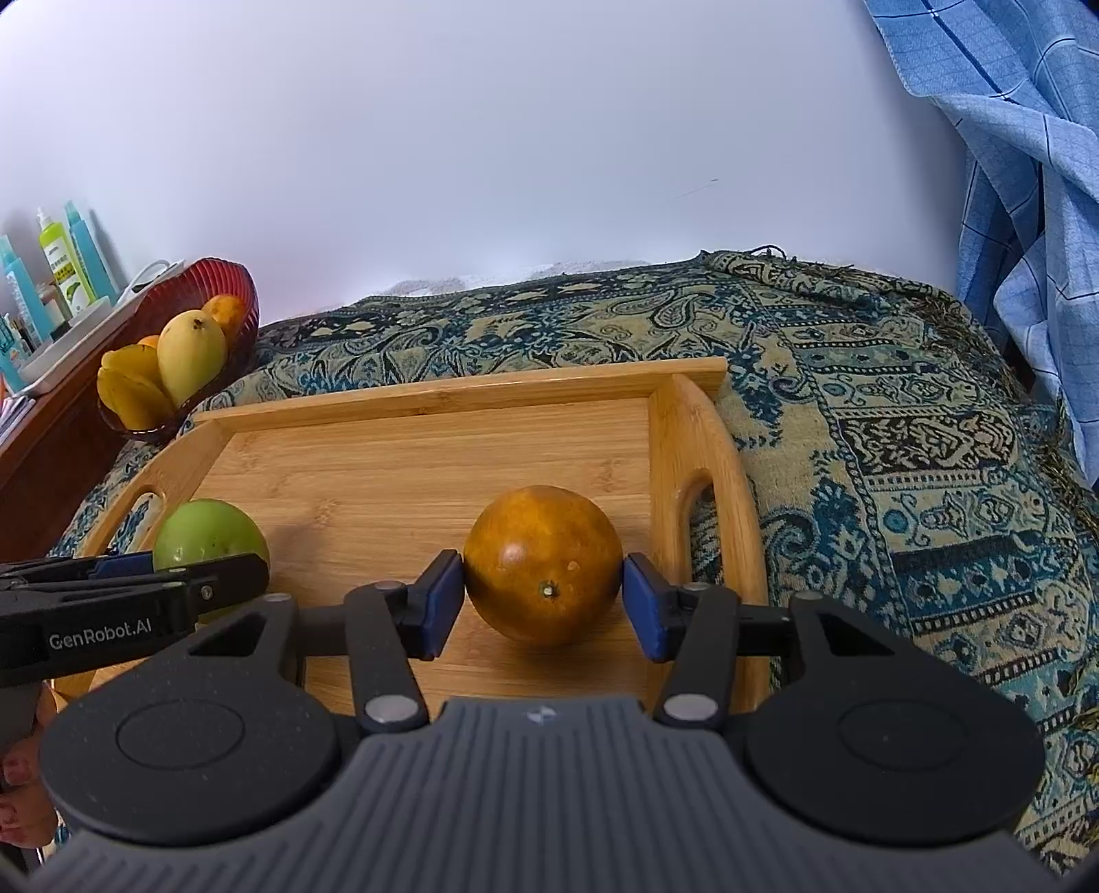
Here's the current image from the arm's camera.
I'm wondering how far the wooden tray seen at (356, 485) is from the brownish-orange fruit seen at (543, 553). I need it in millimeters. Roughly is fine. 169 millimeters
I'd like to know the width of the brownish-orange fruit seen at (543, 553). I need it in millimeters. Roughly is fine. 45 millimeters
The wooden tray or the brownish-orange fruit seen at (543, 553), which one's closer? The brownish-orange fruit
